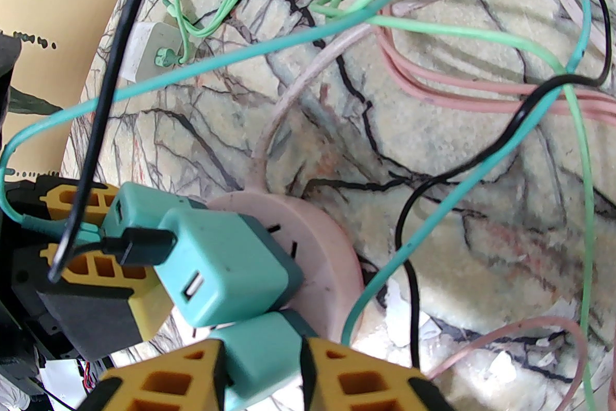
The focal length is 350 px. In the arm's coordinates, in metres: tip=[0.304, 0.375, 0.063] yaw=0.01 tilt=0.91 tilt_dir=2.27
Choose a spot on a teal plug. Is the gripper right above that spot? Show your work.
Teal plug: at (262, 346)
Going straight down, the gripper lands at: (340, 299)
Error right in the image: about -0.008 m
Error up in the image: about -0.010 m
Image right, in the arm's axes = (cos(yaw), sin(yaw)) = (cos(0.01), sin(0.01)) = (1.000, 0.010)
Image up, in the arm's axes = (-sin(yaw), cos(yaw)) = (-0.010, 1.000)
Move = error right * image right + error up * image up = -0.008 * (1.000, 0.010) + (-0.010) * (-0.010, 1.000) = (-0.008, -0.010) m
Target = tip + move = (0.304, 0.375) + (-0.008, -0.010) = (0.296, 0.365) m
Distance to move = sqrt((-0.008)^2 + (-0.010)^2) = 0.013 m
Lined up (within 0.02 m)? 0.013 < 0.02, so yes
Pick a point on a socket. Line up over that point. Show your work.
Socket: at (302, 228)
Going straight down, the gripper lands at: (340, 299)
Error right in the image: about -0.017 m
Error up in the image: about 0.027 m
Image right, in the arm's axes = (cos(yaw), sin(yaw)) = (cos(0.01), sin(0.01)) = (1.000, 0.010)
Image up, in the arm's axes = (-sin(yaw), cos(yaw)) = (-0.010, 1.000)
Move = error right * image right + error up * image up = -0.017 * (1.000, 0.010) + 0.027 * (-0.010, 1.000) = (-0.017, 0.027) m
Target = tip + move = (0.304, 0.375) + (-0.017, 0.027) = (0.287, 0.402) m
Distance to move = sqrt((-0.017)^2 + 0.027^2) = 0.032 m
Lined up to begin with (within 0.02 m)? 0.032 >= 0.02, so no
